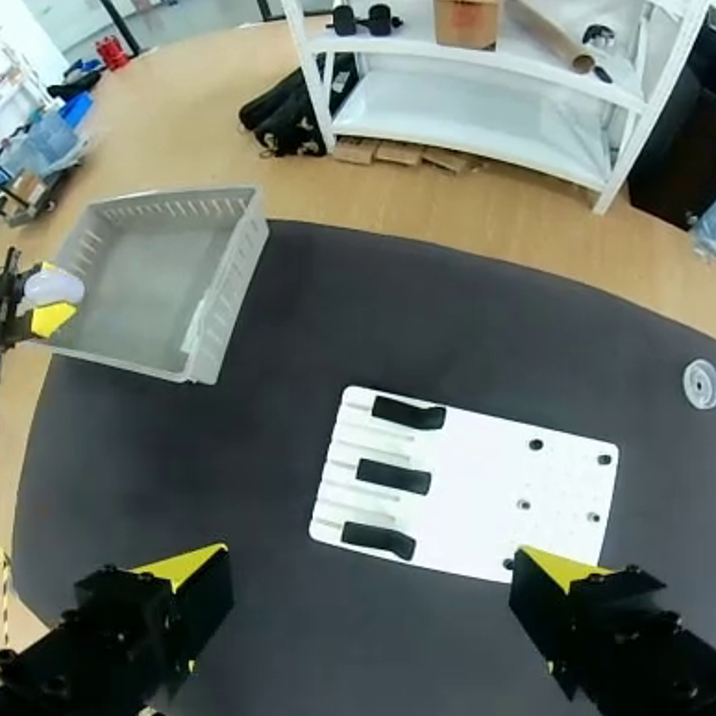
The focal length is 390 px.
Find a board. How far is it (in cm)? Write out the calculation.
Location: (528, 494)
Opposite edges: (448, 571), (483, 414)
Span in the image = sqrt((483 - 448)^2 + (571 - 414)^2) = 161 px
Physical span ≈ 15.9 cm
Distance = focal length * physical span / span in the image = 390 * 15.9 / 161 = 38.5 cm
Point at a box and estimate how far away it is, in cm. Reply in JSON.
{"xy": [158, 283], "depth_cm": 45.4}
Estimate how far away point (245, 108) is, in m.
1.330
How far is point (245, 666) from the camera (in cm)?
35.5
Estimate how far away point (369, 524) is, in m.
0.354
